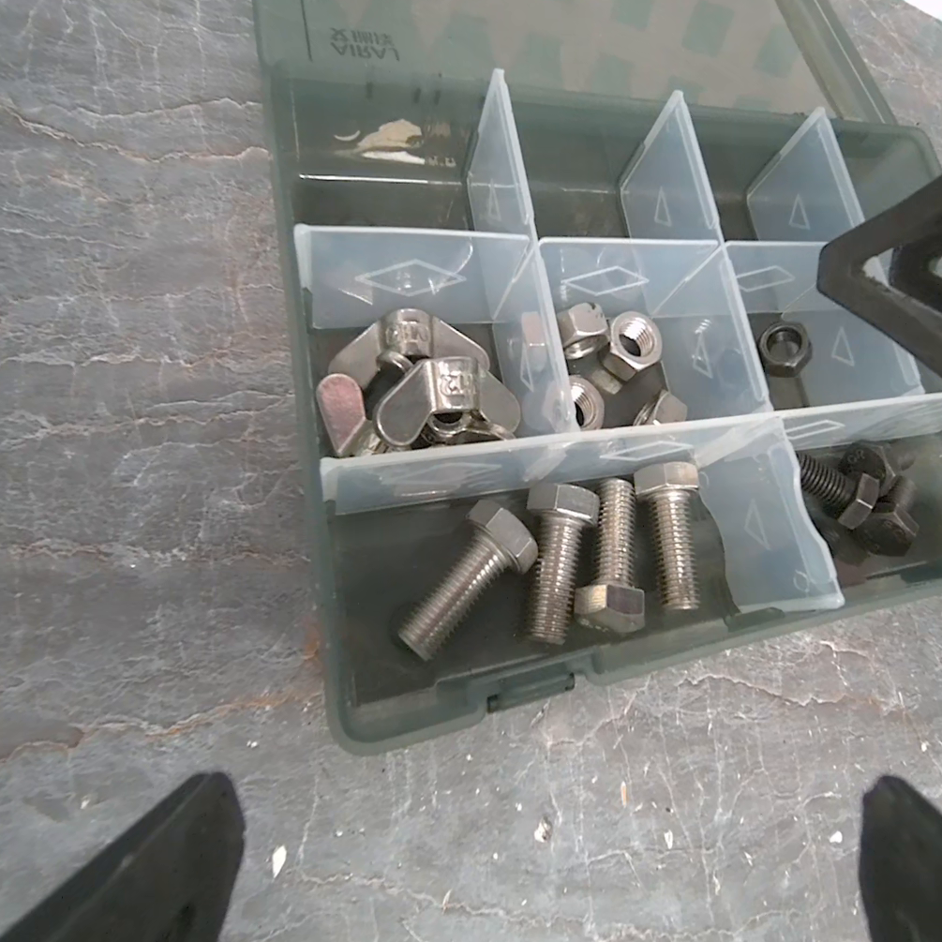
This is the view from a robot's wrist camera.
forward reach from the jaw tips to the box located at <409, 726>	2 in
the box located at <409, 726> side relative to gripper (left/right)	left
